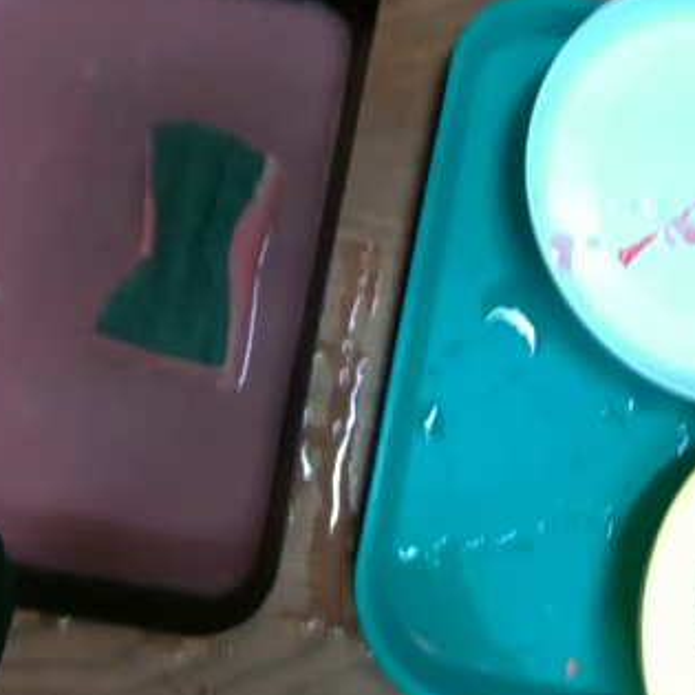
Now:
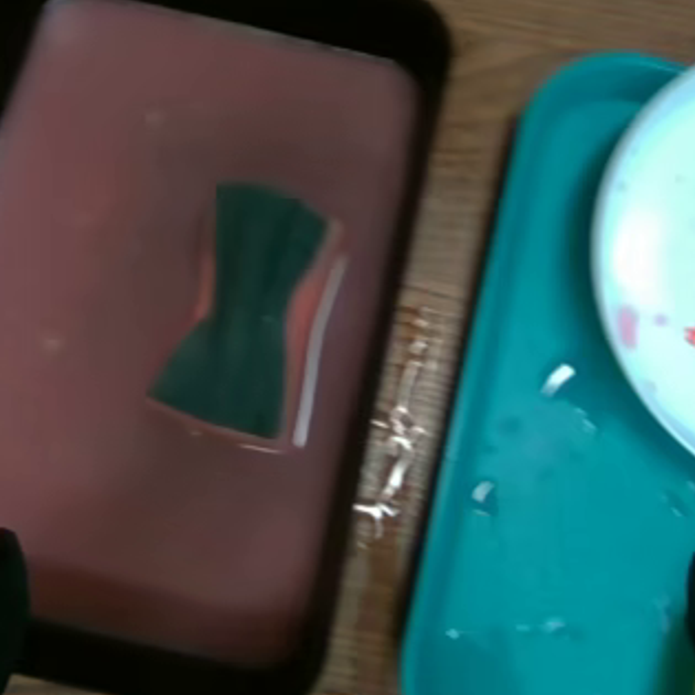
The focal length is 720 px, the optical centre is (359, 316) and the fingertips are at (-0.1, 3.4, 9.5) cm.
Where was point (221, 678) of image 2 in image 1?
[177, 604]
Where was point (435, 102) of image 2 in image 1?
[366, 42]
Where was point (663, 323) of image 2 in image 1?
[595, 245]
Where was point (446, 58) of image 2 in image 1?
out of view
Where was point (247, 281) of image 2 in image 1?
[187, 217]
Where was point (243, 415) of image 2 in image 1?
[188, 344]
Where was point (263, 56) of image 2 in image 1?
[198, 3]
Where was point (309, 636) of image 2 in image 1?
[263, 562]
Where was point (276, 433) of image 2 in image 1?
[222, 361]
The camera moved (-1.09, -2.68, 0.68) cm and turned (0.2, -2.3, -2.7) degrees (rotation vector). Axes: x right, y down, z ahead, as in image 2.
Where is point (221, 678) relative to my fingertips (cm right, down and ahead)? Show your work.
In image 1: (177, 604)
Lens distortion: small
With the camera's turn undone = (177, 604) rotated by (-0.2, 2.3, 2.7) degrees = (194, 596)
Parallax in y = 596 − 678 = -82 px
Pixels from centre = 596 − 316 = 280 px
Depth = (focal length × move down − pixels from centre × move ahead) / parallax = (720 × (-2.68) − 280 × 0.68) / (-82) = (-1929.6 − 190.4) / (-82) = -2120 / (-82) = 25.9 cm
Right of the camera ≈ -5.0 cm
Down from the camera ≈ 13.2 cm
Offset = (right, down, depth) − fingertips = (-5.0, 13.2, 25.9) − (-0.1, 3.4, 9.5) = (-4.9, 9.8, 16.4) cm
If I closed now, would that point be between the fingertips? no
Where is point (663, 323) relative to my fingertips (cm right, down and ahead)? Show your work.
In image 1: (595, 245)
Lens distortion: small
With the camera's turn undone = (595, 245) rotated by (-0.2, 2.3, 2.7) degrees = (630, 259)
Parallax in y = 259 − 323 = -64 px
Pixels from centre = 259 − 316 = -57 px
Depth = (focal length × move down − pixels from centre × move ahead) / parallax = (720 × (-2.68) − (-57) × 0.68) / (-64) = (-1929.6 − (-38.76)) / (-64) = -1890.84 / (-64) = 29.5 cm
Right of the camera = (x − centre x) × depth / focal length = (663 − 359) × 29.5 / 720 = 12.5 cm
Down from the camera = (y − centre y) × depth / focal length = (323 − 316) × 29.5 / 720 = 0.3 cm
Offset = (right, down, depth) − fingertips = (12.5, 0.3, 29.5) − (-0.1, 3.4, 9.5) = (12.6, -3.1, 20.0) cm
If I closed now, would that point be between the fingertips? no
